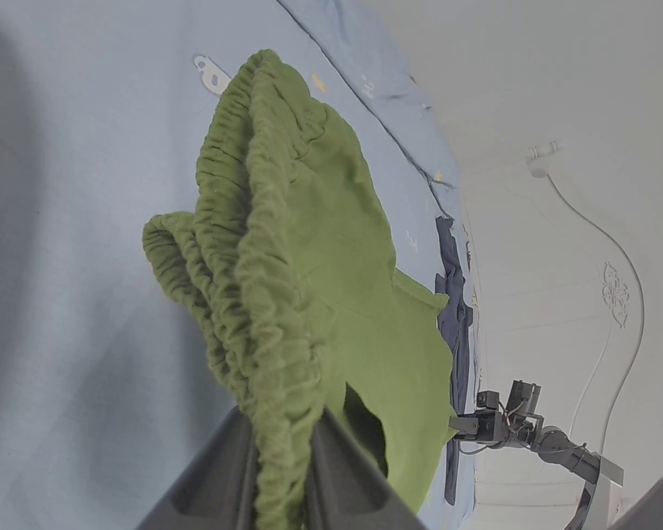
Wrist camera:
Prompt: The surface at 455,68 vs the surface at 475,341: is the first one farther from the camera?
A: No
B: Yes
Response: B: Yes

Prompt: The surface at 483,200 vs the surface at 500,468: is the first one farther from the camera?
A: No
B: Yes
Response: B: Yes

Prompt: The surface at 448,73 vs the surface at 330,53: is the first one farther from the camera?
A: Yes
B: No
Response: A: Yes

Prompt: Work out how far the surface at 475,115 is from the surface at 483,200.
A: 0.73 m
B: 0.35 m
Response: A: 0.73 m

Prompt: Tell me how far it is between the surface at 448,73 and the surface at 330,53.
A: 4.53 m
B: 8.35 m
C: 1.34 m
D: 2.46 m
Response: C: 1.34 m

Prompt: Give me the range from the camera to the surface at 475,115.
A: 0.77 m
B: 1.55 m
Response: B: 1.55 m

